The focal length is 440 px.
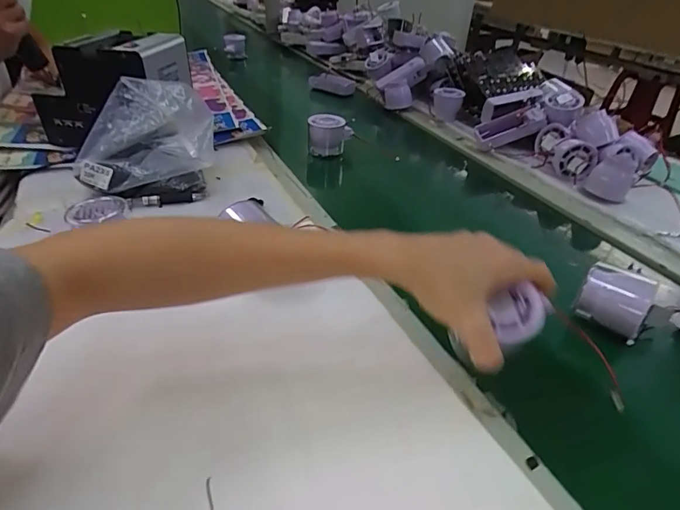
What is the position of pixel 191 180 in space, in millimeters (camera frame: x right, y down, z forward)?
(-188, -94, 554)

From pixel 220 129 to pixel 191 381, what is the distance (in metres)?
0.519

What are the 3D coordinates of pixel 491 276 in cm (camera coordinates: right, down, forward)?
(10.1, 1.5, 29.3)

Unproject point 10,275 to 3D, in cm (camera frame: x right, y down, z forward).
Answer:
(-16.6, 1.0, 22.1)

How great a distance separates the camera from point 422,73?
0.887m

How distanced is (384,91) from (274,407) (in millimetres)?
741

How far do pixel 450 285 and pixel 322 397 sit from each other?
0.400 ft

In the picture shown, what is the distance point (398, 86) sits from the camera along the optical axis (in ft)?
2.832

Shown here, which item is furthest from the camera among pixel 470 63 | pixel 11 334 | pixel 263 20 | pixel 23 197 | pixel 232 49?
pixel 263 20

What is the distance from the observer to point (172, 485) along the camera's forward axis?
27.4cm

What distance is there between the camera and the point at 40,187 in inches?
22.43

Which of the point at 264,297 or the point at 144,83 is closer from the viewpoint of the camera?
the point at 264,297

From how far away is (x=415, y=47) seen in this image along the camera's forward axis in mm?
967

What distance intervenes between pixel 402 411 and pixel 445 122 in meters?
0.653

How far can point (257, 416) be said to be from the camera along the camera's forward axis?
0.306 meters

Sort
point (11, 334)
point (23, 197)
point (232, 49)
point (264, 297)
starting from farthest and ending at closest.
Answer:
point (232, 49) → point (23, 197) → point (264, 297) → point (11, 334)

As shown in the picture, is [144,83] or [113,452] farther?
[144,83]

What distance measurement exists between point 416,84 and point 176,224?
0.755 metres

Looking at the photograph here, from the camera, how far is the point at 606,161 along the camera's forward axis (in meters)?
0.598

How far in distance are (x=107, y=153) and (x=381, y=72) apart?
0.589 metres

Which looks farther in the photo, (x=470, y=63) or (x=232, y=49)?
(x=232, y=49)

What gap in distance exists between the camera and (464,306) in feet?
0.968

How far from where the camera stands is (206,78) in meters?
1.025
